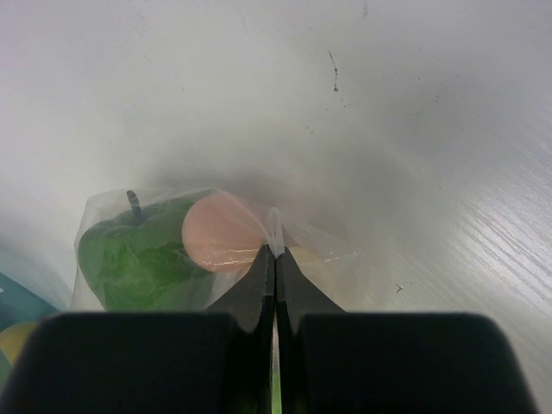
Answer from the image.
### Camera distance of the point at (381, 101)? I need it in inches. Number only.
7.3

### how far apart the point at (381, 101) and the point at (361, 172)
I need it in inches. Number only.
1.6

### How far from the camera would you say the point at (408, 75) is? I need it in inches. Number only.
7.0

